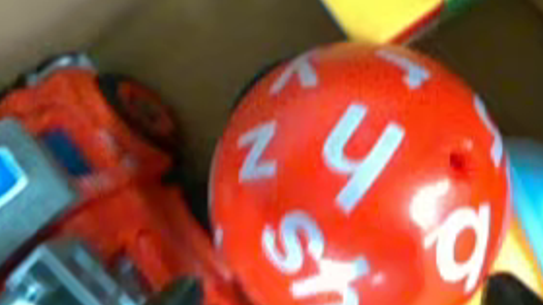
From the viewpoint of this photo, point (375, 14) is 154 millimeters away.
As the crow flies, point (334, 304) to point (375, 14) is 73 millimeters.
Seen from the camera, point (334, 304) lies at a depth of 118 millimeters.
